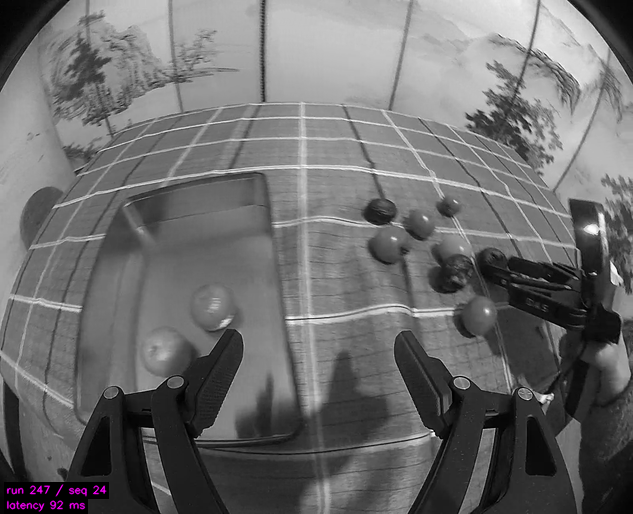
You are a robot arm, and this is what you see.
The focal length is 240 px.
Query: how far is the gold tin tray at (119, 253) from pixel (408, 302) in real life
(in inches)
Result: 11.8 inches
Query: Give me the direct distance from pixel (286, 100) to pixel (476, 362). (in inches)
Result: 37.9 inches
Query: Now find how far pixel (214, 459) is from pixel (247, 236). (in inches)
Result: 8.2 inches
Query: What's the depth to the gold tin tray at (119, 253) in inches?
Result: 7.7 inches
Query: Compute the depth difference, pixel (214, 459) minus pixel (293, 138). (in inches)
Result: -10.0 inches
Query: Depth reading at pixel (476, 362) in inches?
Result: 7.1 inches
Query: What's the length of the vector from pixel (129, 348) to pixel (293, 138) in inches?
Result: 15.4 inches
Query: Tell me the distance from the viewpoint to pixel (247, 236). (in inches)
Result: 9.6 inches
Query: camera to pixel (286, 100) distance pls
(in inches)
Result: 29.9 inches
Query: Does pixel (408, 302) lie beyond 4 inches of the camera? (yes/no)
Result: Yes
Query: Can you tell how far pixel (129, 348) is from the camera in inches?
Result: 6.4 inches
